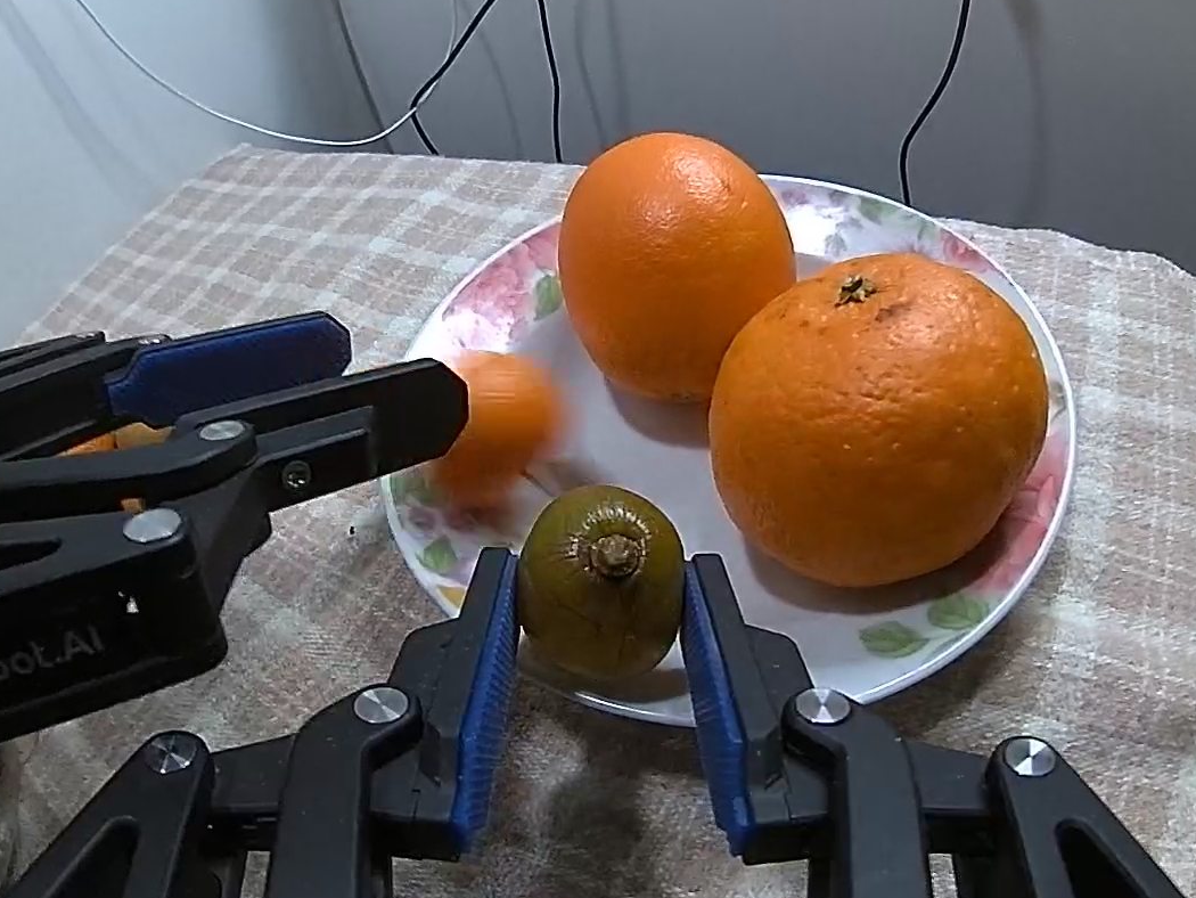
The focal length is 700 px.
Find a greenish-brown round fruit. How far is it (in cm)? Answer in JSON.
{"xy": [603, 557], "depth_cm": 10.8}
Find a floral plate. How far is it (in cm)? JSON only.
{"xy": [869, 644], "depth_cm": 12.4}
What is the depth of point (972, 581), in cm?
12.5
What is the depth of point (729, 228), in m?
0.165
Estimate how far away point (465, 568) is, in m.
0.152
